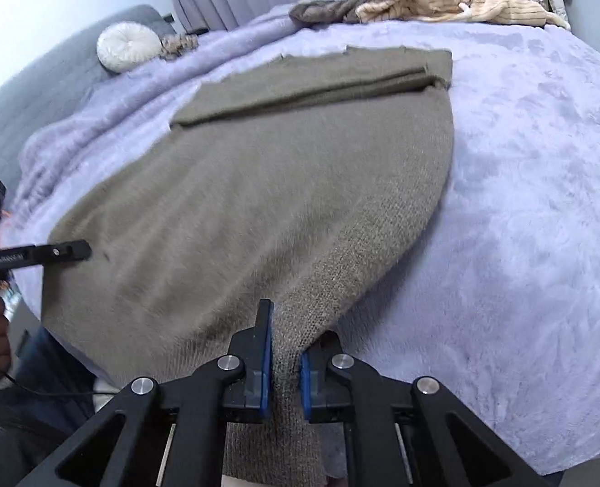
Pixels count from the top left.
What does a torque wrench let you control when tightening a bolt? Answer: How much turning force is applied
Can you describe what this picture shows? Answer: A black gripper holds the edge of a brownish knitted garment laid out on a pale purple bed, with another black gripper at the left and a round white cushion in the background.
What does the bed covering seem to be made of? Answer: It seems to be made of a soft, plush, fleece-like fabric.
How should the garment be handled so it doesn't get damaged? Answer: Gently, without pulling or stretching it
Tell me which of the spot at column 271, row 457 and the round white tufted cushion at column 128, row 46 is more distant from the lens. Reply in plain English. Answer: Between the round white tufted cushion at column 128, row 46 and the spot at column 271, row 457, the one that lies farther from the camera is the round white tufted cushion at column 128, row 46.
